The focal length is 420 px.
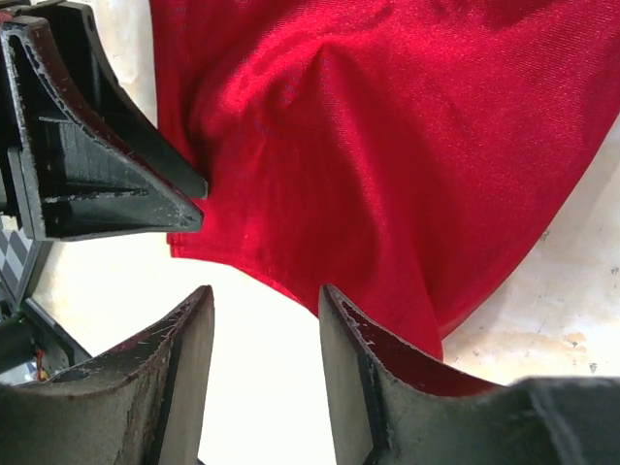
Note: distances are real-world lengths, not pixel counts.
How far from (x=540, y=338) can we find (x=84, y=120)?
8.46 inches

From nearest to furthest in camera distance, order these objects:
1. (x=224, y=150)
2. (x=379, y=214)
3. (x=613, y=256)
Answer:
(x=613, y=256)
(x=379, y=214)
(x=224, y=150)

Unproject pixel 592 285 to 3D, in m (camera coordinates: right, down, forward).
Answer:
(0.105, 0.020, 0.164)

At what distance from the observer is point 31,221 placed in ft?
0.630

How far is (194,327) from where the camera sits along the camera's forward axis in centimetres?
10.2

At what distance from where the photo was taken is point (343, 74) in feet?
0.642

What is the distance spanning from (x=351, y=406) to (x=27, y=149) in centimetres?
17.2

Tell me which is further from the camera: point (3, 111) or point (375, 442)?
point (3, 111)

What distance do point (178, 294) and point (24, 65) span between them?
0.199 metres

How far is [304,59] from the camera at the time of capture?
0.671ft

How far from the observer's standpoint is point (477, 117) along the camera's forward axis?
0.557 feet

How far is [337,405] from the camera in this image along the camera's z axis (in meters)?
0.107

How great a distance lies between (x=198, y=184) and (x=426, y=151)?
0.461 feet

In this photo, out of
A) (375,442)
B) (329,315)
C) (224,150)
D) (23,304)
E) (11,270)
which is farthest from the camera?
(23,304)

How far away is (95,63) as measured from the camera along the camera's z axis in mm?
211

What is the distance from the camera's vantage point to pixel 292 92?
214 millimetres

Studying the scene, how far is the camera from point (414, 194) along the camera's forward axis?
0.629ft

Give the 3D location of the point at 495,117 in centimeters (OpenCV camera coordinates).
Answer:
(7.1, -4.4, 16.6)

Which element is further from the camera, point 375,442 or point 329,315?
point 329,315

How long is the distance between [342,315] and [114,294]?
1.083 ft

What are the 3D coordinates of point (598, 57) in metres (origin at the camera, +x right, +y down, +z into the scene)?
(0.095, -0.058, 0.145)

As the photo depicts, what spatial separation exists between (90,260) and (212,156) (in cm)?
21.4

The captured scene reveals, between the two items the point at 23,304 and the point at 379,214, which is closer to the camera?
the point at 379,214
